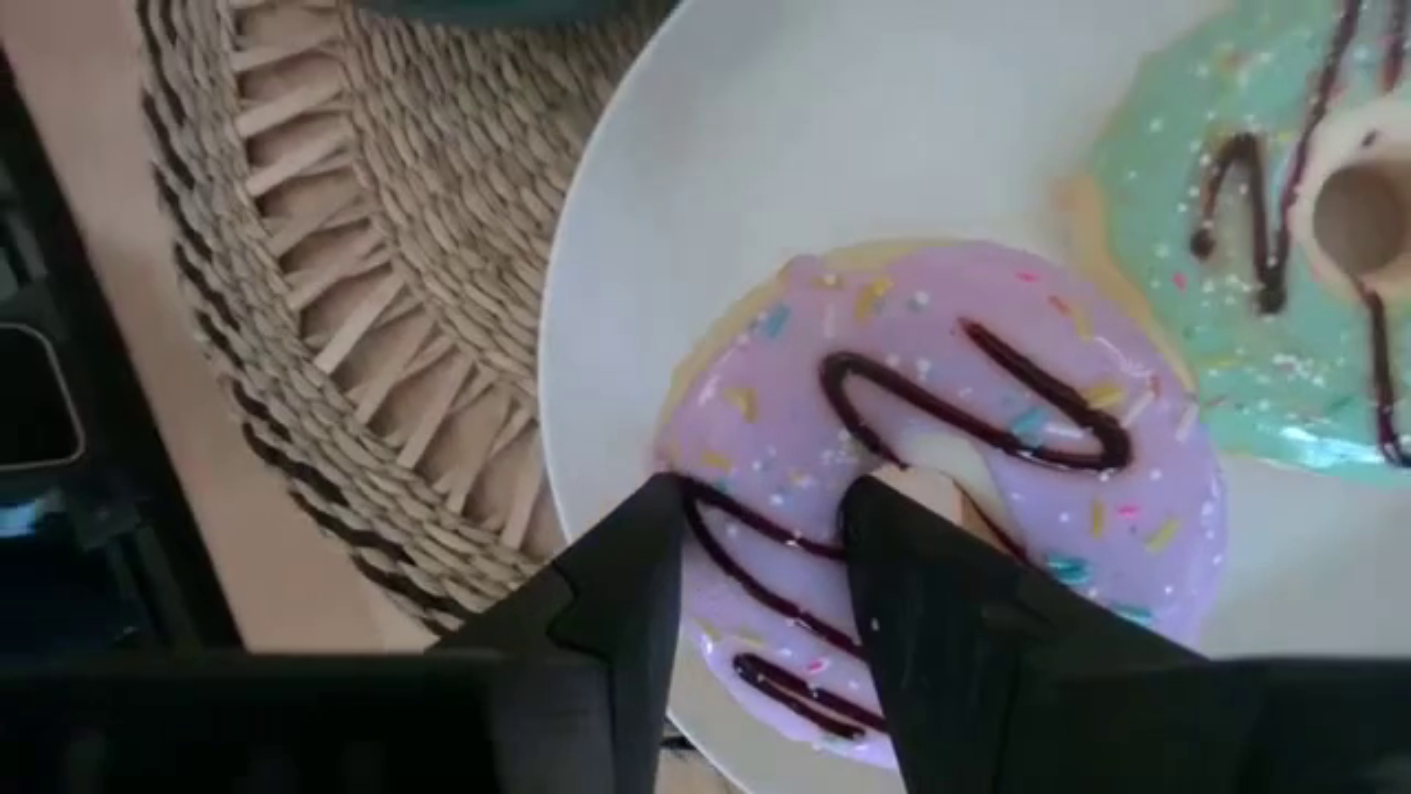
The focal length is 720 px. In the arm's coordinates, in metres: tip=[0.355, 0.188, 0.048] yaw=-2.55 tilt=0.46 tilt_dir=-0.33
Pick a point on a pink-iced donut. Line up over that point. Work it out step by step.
Pink-iced donut: pixel (929, 340)
Spot straight below the gripper: (773, 515)
Error right in the picture ≈ 0.022 m
Error up in the picture ≈ 0.026 m
Picture right, in the arm's axes = (cos(yaw), sin(yaw)) = (cos(-2.55), sin(-2.55)) = (-0.830, -0.558)
Picture up, in the arm's axes = (-sin(yaw), cos(yaw)) = (0.558, -0.830)
Move = error right × picture right + error up × picture up = 0.022 × (-0.830, -0.558) + 0.026 × (0.558, -0.830) = (-0.004, -0.034) m
Target = tip + move = (0.355, 0.188) + (-0.004, -0.034) = (0.351, 0.154) m
Distance to move = √((-0.004)² + (-0.034)²) = 0.034 m
Lined up to begin with (within 0.02 m)? 0.034 ≥ 0.02, so no
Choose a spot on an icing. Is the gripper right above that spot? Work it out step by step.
Icing: pixel (1286, 334)
Spot straight below the gripper: (773, 515)
Error right in the picture ≈ 0.072 m
Error up in the picture ≈ 0.027 m
Picture right, in the arm's axes = (cos(yaw), sin(yaw)) = (cos(-2.55), sin(-2.55)) = (-0.830, -0.558)
Picture up, in the arm's axes = (-sin(yaw), cos(yaw)) = (0.558, -0.830)
Move = error right × picture right + error up × picture up = 0.072 × (-0.830, -0.558) + 0.027 × (0.558, -0.830) = (-0.045, -0.063) m
Target = tip + move = (0.355, 0.188) + (-0.045, -0.063) = (0.310, 0.125) m
Distance to move = √((-0.045)² + (-0.063)²) = 0.077 m
Lined up (within 0.02 m)? 0.077 ≥ 0.02, so no
